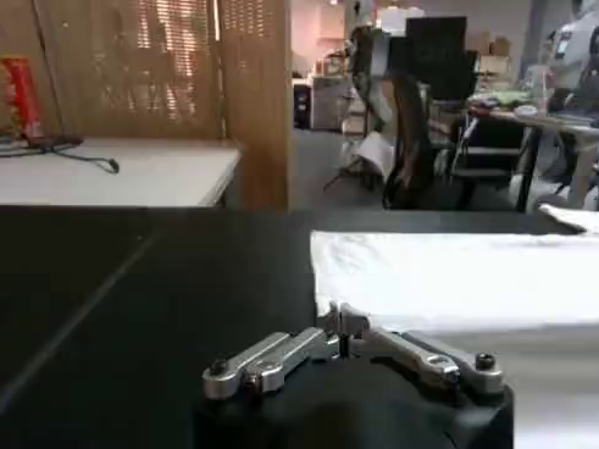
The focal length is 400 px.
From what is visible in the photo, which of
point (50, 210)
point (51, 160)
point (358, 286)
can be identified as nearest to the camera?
point (358, 286)

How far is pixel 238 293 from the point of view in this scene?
39.4 centimetres

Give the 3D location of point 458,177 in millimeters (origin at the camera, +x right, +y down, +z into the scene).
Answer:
(617, -182, 1531)

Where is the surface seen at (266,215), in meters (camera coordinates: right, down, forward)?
(-0.047, -0.013, 0.587)

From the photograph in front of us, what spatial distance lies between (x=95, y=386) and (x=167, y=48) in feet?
3.78

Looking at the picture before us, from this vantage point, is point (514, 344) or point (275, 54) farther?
point (275, 54)

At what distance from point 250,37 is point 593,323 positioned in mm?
1009

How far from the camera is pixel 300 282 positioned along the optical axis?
0.41m

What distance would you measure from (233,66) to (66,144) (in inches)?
19.97

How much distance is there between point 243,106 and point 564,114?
1.54 m

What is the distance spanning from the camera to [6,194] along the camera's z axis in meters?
0.71

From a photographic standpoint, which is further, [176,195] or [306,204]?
[306,204]

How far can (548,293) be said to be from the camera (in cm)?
38.1

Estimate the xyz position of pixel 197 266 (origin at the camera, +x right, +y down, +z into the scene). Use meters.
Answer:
(-0.111, 0.046, 0.446)

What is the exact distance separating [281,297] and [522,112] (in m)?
1.99

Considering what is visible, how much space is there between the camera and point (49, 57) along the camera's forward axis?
1258 millimetres

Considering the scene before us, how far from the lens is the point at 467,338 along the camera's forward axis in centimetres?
32.0

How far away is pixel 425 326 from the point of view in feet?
1.10

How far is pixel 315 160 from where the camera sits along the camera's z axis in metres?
4.67

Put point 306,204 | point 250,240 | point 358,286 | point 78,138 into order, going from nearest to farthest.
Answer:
point 358,286, point 250,240, point 78,138, point 306,204

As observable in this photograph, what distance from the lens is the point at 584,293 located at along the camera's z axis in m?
0.38

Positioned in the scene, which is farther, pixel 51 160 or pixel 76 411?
pixel 51 160

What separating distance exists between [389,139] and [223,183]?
125.17 inches
